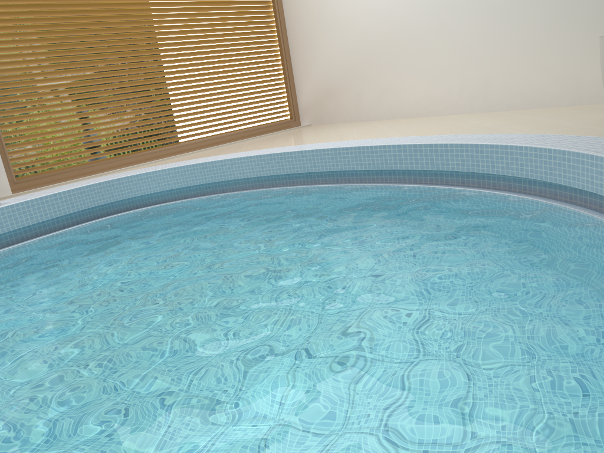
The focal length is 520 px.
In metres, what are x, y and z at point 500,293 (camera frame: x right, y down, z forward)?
(0.78, 0.26, 2.06)

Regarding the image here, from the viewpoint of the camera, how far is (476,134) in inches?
154

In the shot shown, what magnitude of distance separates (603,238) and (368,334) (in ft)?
4.36

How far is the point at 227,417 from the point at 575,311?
1.24 m

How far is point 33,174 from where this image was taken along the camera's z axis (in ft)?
18.8

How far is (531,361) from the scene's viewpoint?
1.58 m

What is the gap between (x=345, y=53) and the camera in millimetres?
7156

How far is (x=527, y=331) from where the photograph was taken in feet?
5.74

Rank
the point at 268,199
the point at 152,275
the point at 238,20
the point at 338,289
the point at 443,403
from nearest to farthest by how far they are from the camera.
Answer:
1. the point at 443,403
2. the point at 338,289
3. the point at 152,275
4. the point at 268,199
5. the point at 238,20

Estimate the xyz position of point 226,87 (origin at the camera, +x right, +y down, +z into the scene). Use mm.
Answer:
(-1068, -1981, 7429)

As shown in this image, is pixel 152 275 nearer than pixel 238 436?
No

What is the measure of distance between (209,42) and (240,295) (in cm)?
564

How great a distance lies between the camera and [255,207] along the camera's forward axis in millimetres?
4215

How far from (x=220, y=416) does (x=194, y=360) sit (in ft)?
1.31

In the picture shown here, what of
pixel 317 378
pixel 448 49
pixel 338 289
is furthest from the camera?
pixel 448 49

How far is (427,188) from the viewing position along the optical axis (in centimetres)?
396

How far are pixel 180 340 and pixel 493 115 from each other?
461 cm

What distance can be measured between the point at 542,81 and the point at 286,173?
2.93 metres

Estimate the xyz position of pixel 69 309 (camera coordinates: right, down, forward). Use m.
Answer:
(-1.16, 0.42, 2.62)

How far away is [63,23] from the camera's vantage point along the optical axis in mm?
5812

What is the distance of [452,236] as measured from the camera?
9.20 feet

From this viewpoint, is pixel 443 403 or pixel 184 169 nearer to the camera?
pixel 443 403

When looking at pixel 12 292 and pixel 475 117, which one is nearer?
pixel 12 292
